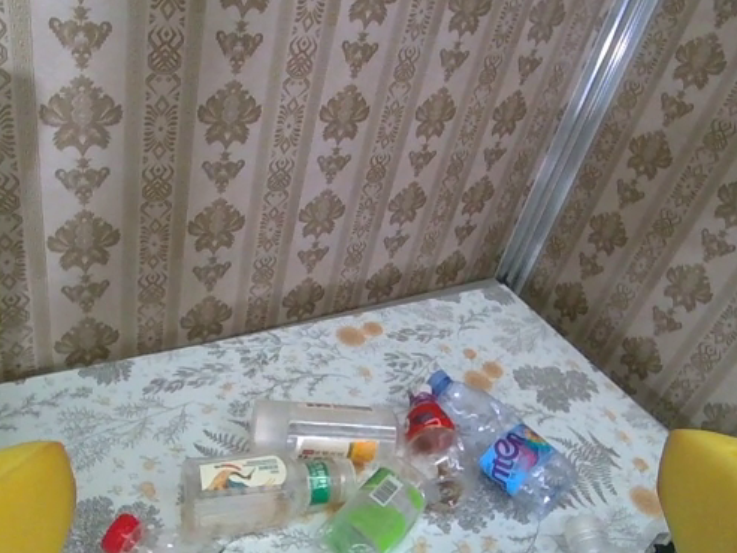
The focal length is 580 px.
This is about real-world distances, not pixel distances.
<question>distance from the spot at pixel 278,450 to the spot at pixel 301,474?</question>
<answer>3.8 cm</answer>
<question>distance from the spot at pixel 464,208 to the spot at pixel 594,6?</question>
<answer>33.1 cm</answer>
<question>distance from the spot at pixel 286,224 to the spot at pixel 722,272?</question>
<answer>58.0 cm</answer>
<question>What depth would a depth sensor at the camera report for the spot at pixel 722,272?</question>
<answer>78.4 cm</answer>
<question>i need the depth for the spot at pixel 286,224</question>
<answer>71.6 cm</answer>
<question>please estimate depth for the spot at pixel 301,474</question>
<answer>55.1 cm</answer>
<question>Depth to the spot at pixel 278,450, please.</question>
<answer>57.6 cm</answer>
